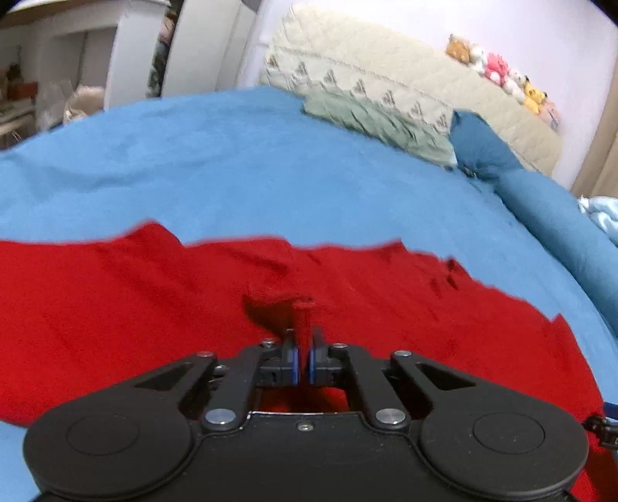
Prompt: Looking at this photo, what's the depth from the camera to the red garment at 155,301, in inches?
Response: 6.0 inches

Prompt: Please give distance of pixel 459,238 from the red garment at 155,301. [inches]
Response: 17.7 inches

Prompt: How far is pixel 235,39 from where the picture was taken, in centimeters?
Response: 107.6 centimeters

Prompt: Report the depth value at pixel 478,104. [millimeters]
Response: 1125 millimeters

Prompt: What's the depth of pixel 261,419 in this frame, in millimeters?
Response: 61 millimeters

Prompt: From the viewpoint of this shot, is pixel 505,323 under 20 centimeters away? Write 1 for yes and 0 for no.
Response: 0

